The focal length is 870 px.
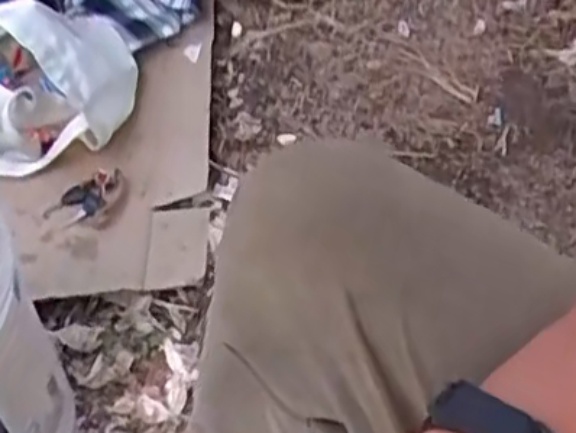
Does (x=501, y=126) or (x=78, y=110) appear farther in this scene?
(x=501, y=126)

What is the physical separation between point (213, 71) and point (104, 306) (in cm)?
45.8

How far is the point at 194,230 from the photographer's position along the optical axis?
112.6 cm

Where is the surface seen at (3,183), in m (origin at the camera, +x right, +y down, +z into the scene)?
(-0.390, -0.046, 1.189)

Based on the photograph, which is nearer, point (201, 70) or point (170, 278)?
point (170, 278)

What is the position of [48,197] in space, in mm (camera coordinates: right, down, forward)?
(-319, -25, 1154)

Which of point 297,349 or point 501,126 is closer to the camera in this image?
point 297,349

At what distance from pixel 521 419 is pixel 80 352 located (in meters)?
0.740

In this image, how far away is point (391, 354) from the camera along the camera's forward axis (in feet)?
1.346

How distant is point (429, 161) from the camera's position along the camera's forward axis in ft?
4.022

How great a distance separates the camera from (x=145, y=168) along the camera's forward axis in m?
1.187

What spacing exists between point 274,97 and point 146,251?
34.3 cm

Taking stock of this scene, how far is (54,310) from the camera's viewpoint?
3.307 ft

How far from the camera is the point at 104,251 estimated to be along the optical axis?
110.2cm

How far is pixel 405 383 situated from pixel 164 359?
24.23 inches

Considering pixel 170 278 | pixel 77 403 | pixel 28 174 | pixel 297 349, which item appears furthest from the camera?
pixel 28 174

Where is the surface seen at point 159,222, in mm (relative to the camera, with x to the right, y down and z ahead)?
(-170, 8, 1152)

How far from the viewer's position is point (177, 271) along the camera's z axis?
1080 mm

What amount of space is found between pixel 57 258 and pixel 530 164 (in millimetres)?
653

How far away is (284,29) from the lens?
4.685 ft

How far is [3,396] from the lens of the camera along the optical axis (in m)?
0.776

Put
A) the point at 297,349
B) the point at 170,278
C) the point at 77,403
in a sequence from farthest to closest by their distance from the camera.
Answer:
1. the point at 170,278
2. the point at 77,403
3. the point at 297,349

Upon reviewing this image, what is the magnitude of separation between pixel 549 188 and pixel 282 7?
0.563m
